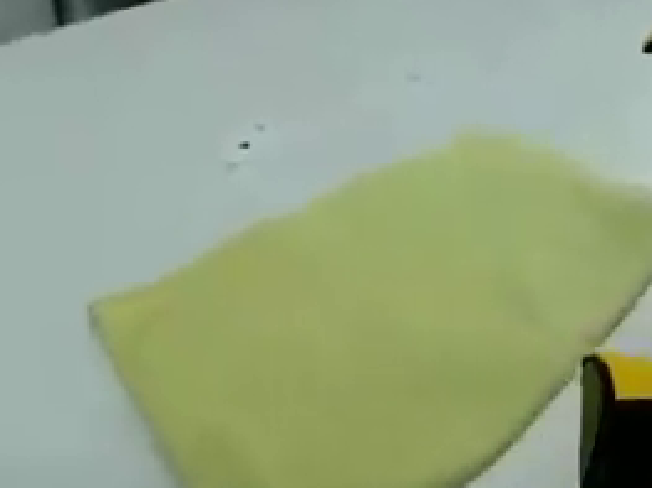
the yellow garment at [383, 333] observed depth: 0.294 m.
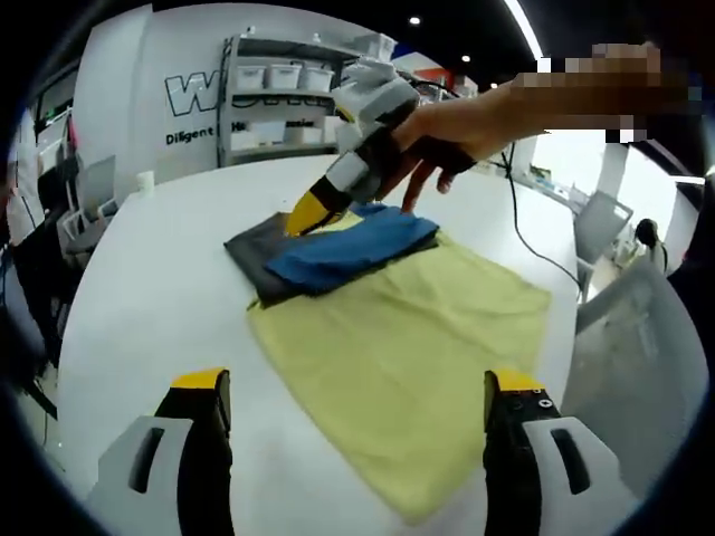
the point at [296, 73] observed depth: 1.550 m.
